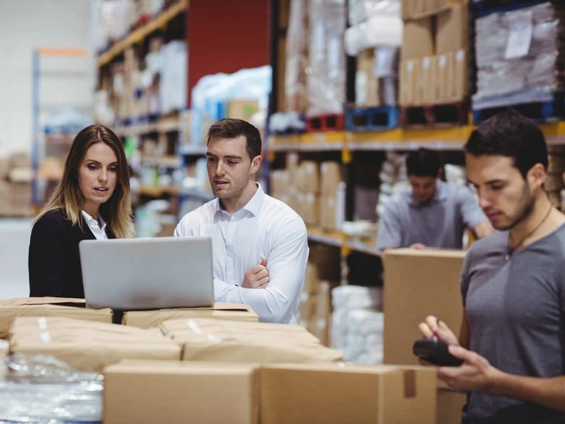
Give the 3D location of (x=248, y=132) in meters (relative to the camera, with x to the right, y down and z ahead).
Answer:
(-0.14, -0.34, 3.62)

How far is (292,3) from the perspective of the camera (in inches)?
303

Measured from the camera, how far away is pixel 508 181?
7.75 feet

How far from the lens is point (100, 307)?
2547 millimetres

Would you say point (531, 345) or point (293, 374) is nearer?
point (293, 374)

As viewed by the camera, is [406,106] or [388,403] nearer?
[388,403]

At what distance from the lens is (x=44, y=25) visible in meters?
22.3

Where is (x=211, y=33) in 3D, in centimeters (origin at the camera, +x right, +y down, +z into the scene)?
(-90, -224, 1064)

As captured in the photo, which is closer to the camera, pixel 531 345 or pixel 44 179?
pixel 531 345

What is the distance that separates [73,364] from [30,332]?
0.19m

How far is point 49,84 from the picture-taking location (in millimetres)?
22375

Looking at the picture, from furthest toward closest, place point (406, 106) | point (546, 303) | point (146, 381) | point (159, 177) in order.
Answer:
point (159, 177) → point (406, 106) → point (546, 303) → point (146, 381)

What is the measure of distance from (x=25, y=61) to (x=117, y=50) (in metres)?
7.39

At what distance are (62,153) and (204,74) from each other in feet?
41.7

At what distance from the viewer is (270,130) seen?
8288 mm

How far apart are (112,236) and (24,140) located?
19444mm

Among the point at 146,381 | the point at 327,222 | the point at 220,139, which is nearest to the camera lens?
the point at 146,381

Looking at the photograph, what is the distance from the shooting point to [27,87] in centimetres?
2215

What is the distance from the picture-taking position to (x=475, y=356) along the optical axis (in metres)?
2.26

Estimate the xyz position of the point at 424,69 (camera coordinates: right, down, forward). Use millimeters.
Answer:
(931, -933, 5543)

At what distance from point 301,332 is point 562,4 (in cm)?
285

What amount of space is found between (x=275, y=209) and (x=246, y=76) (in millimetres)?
6228

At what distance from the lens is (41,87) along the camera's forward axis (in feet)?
73.4
